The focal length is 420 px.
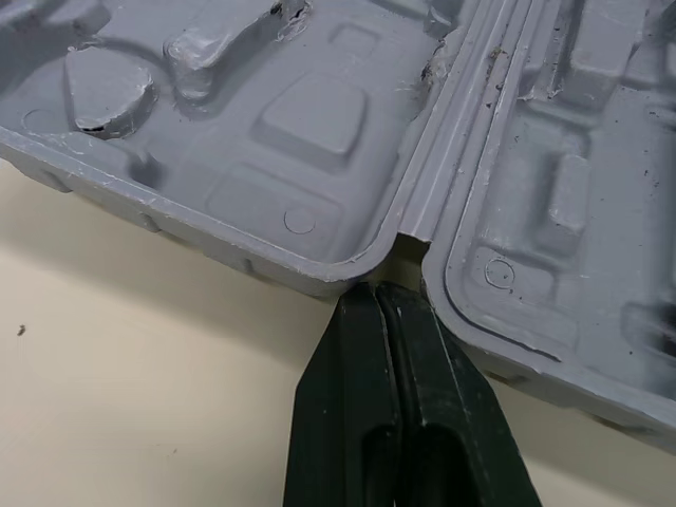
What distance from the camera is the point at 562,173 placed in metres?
0.112

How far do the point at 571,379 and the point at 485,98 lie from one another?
0.071 meters

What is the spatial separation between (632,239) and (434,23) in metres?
0.093

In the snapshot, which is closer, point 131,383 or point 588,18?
point 131,383

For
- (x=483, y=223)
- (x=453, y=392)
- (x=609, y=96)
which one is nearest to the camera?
(x=453, y=392)

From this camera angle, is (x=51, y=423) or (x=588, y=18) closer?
(x=51, y=423)

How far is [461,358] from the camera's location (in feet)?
0.216

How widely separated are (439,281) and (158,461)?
7.6cm

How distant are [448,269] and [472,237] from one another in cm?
1.1

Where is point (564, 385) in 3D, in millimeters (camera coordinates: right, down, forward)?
(40, 23, 74)

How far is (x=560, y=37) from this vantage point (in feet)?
0.432

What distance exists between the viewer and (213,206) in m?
0.106

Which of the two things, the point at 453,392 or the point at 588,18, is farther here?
the point at 588,18

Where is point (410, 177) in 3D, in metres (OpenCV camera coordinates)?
(0.015, -0.017, 0.091)

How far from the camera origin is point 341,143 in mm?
116

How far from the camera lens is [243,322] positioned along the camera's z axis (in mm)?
108

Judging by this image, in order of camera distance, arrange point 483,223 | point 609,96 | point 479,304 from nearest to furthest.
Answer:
point 479,304 < point 483,223 < point 609,96

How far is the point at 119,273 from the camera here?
11.5 cm

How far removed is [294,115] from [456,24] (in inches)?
2.10

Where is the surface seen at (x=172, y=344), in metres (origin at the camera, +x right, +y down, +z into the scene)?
(-0.044, 0.023, 0.108)

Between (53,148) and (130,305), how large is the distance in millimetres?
43

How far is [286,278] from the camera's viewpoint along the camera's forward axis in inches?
3.50

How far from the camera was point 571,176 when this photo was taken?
113 millimetres
